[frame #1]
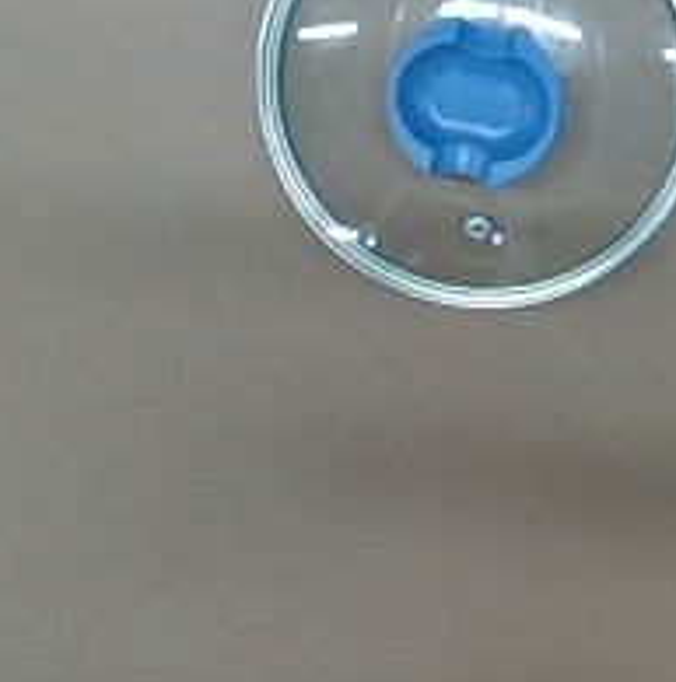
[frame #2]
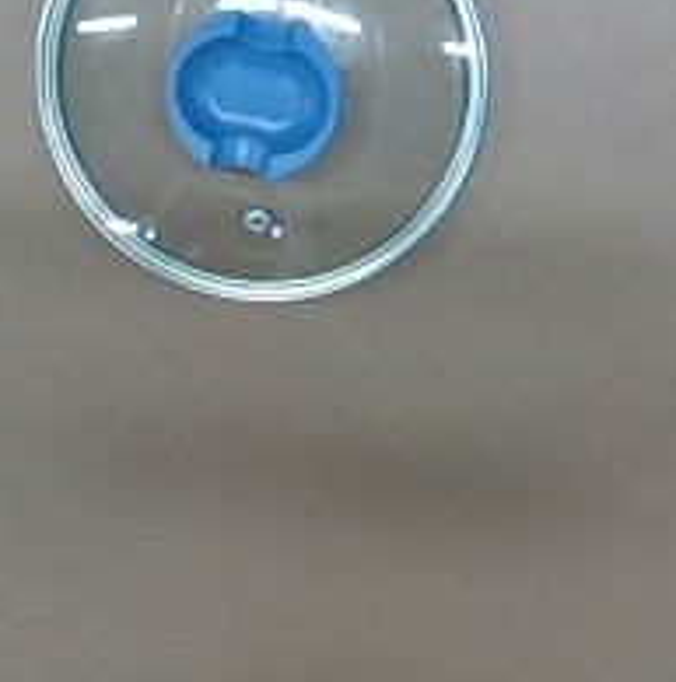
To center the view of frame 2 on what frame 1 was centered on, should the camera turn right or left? Left
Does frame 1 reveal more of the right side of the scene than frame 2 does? No
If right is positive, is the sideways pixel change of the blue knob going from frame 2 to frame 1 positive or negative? Positive
